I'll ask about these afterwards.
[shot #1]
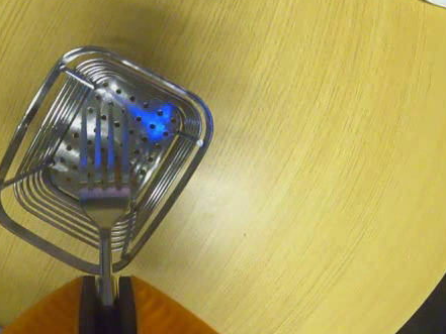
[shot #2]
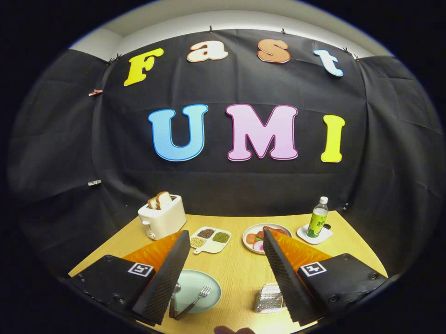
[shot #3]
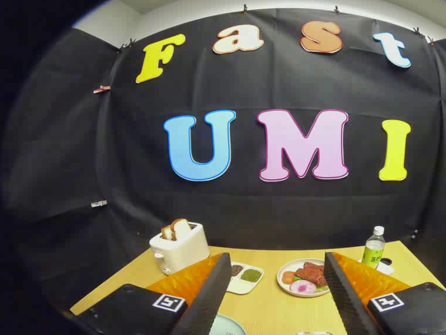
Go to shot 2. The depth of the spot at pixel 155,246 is 10.2 cm.
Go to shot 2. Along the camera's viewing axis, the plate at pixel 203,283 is 31.8 cm out.
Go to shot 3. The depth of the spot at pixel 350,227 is 65.8 cm.
